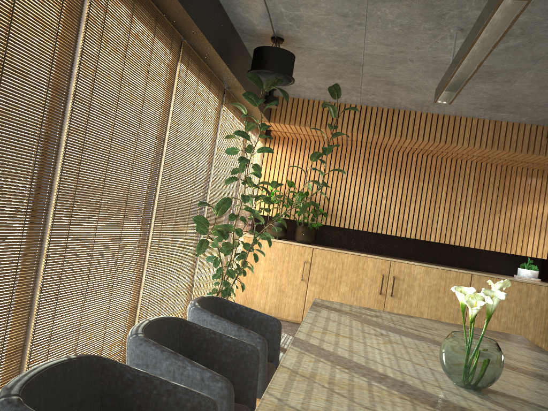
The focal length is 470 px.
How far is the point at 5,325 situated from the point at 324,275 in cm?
556

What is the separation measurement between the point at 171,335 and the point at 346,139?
224 inches

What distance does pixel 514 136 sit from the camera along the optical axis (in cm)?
676

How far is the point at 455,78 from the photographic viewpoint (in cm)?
367

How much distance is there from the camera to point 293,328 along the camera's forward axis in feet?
23.7

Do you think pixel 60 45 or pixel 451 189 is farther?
pixel 451 189

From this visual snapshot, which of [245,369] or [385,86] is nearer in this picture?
[245,369]

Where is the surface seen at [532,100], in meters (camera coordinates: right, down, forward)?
(3.13, -1.27, 5.74)

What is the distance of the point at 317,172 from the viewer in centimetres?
833

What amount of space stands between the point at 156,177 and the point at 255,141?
3660 mm

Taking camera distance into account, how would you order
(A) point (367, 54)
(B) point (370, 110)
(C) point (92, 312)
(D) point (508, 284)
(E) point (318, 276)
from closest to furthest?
1. (D) point (508, 284)
2. (C) point (92, 312)
3. (A) point (367, 54)
4. (B) point (370, 110)
5. (E) point (318, 276)

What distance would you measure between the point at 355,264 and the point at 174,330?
5.11 metres

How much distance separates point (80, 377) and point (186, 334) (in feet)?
3.31

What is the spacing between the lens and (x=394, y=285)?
7.43m

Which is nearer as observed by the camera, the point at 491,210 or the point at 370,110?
the point at 370,110

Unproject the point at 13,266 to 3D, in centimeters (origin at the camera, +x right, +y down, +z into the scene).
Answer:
(-139, 32, 253)

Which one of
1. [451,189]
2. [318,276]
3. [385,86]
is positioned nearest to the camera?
[385,86]

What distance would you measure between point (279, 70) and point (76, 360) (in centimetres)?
369

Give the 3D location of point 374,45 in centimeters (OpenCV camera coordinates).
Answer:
(102, -162, 481)

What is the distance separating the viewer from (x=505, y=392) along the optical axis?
7.64ft

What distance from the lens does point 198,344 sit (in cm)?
282

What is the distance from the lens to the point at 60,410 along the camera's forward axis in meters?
1.75

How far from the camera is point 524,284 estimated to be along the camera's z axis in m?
7.13
